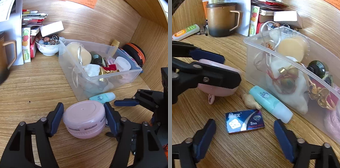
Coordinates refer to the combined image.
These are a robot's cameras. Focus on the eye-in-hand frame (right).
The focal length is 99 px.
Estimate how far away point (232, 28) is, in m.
0.245
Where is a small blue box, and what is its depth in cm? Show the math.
Position in the image: (244, 121)
Opposite edges: (225, 124), (262, 118)
Apparent size = √((262 − 225)² + (124 − 118)²) = 37 px
Actual size ≈ 4.7 cm
Distance = focal length × actual size ÷ apparent size = 99 × 4.7 ÷ 37 = 12.6 cm
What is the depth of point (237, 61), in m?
0.192
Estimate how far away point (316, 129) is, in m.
0.123
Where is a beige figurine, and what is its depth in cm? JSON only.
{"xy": [250, 101], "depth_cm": 13.3}
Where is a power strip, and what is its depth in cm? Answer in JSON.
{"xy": [184, 32], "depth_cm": 24.7}
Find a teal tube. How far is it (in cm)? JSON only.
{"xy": [269, 104], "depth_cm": 12.9}
